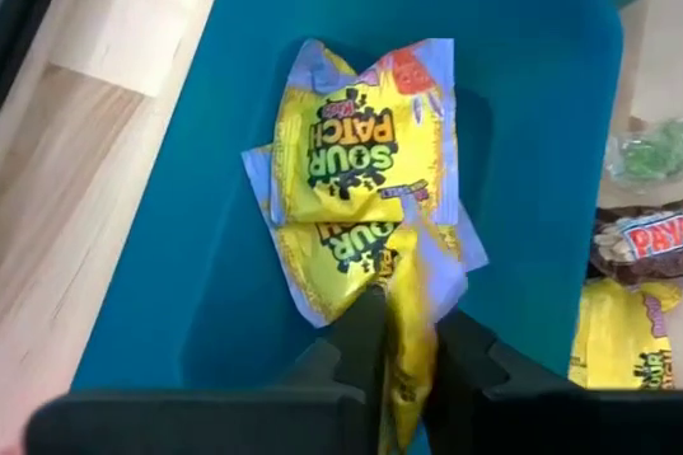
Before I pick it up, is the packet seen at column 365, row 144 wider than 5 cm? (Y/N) Y.
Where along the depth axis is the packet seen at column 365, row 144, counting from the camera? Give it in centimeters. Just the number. 15.8
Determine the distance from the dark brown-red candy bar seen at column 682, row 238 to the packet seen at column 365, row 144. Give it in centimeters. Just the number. 14.7
